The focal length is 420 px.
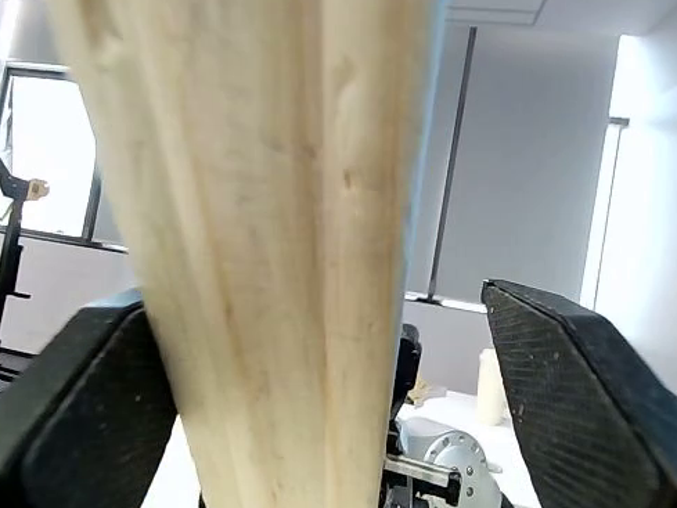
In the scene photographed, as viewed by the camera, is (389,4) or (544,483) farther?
(544,483)

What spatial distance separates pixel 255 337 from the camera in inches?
2.69

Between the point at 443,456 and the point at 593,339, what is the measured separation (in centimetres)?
23.3

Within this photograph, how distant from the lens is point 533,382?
0.243ft

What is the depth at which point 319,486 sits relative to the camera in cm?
8.4

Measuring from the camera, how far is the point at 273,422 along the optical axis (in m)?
0.077

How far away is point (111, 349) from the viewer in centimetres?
6.5

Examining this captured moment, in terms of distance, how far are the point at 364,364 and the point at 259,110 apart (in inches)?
1.70

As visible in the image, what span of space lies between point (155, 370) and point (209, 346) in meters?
0.014

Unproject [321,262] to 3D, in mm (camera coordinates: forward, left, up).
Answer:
(62, 2, -1)

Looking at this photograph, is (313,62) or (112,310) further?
(112,310)

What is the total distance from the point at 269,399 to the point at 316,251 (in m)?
0.030

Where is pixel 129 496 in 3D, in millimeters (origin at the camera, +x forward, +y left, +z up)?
(68, 33, -38)

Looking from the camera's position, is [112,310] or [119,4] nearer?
[119,4]

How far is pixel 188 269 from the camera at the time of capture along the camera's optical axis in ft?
0.210

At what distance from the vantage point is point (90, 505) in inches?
2.27

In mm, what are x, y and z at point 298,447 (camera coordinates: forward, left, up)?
(80, 8, -37)

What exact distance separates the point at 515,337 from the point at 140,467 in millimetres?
71

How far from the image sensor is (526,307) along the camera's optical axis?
0.078 meters

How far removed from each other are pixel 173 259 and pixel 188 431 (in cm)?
3.7

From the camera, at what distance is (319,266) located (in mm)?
63
